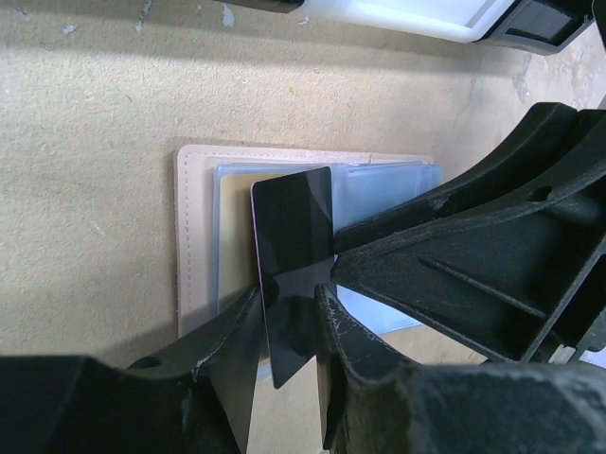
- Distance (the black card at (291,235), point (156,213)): 56 mm
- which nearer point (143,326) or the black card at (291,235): Point (143,326)
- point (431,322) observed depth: 145 mm
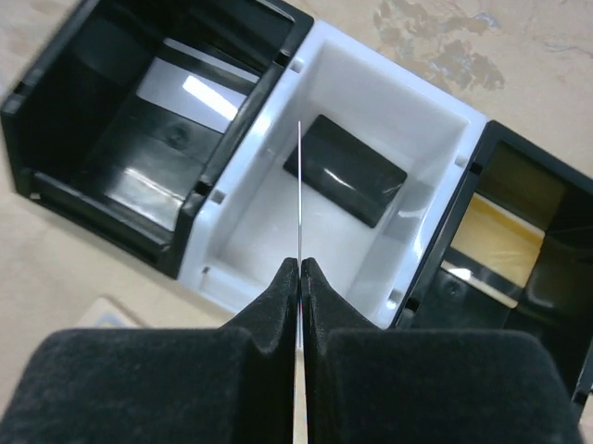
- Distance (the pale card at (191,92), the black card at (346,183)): 138 mm
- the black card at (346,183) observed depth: 279 mm
